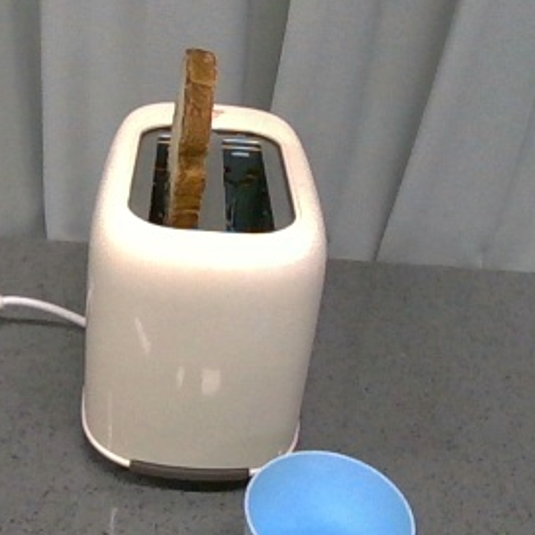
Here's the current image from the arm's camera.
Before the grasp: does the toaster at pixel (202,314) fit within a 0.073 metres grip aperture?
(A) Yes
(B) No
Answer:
(B)
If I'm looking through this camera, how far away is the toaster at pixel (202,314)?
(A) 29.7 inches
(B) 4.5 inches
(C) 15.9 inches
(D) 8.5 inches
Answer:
(C)
